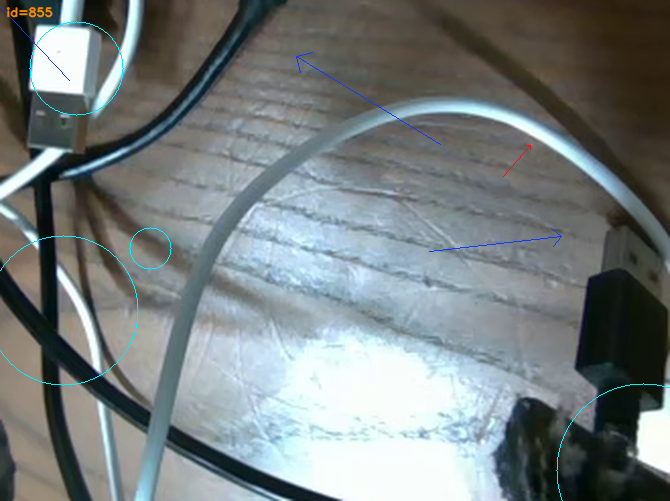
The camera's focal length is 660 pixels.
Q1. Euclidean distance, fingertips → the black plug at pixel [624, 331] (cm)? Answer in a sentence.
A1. From the end effector fingertips to the black plug at pixel [624, 331] it is 6.5 cm.

